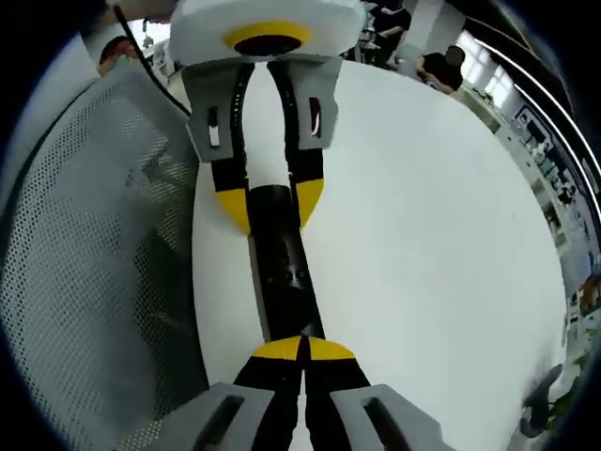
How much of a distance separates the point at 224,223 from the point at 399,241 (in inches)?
6.68

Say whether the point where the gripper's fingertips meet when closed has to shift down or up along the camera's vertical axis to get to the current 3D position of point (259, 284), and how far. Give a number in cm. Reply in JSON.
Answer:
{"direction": "up", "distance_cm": 2.0}

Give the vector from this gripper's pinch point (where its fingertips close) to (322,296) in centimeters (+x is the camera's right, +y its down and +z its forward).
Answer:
(0.5, -1.0, 2.6)

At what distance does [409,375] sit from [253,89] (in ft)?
1.55

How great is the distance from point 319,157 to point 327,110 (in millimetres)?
37

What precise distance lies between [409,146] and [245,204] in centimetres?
27.1

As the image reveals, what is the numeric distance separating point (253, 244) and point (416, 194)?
0.20m

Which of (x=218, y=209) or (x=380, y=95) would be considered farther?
(x=380, y=95)

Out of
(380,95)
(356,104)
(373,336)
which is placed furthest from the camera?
(380,95)

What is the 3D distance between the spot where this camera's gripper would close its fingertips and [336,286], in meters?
0.04

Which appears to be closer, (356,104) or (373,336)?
(373,336)

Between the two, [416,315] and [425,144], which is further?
[425,144]

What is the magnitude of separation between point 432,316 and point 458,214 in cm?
15.5

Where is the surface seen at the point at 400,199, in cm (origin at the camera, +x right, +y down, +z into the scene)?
(11.4, -4.6, 20.5)

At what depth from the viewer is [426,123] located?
317mm

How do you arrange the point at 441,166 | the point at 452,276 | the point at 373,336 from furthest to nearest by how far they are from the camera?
1. the point at 441,166
2. the point at 452,276
3. the point at 373,336

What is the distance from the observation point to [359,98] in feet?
1.02

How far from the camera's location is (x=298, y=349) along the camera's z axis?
9.1 cm

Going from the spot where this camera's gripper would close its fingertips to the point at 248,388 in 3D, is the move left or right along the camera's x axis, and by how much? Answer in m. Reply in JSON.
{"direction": "left", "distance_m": 0.029}

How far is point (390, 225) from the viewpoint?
0.619 feet

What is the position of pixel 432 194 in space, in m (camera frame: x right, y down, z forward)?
(0.175, -0.061, 0.218)

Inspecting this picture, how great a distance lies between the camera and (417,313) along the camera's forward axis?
153mm

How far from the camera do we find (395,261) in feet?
0.56

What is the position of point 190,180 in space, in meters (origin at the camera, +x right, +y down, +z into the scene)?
(-0.124, -0.065, 0.188)

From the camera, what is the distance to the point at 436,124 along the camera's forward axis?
32.7 cm

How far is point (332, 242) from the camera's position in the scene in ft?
0.57

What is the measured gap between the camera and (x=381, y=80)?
40.6 cm
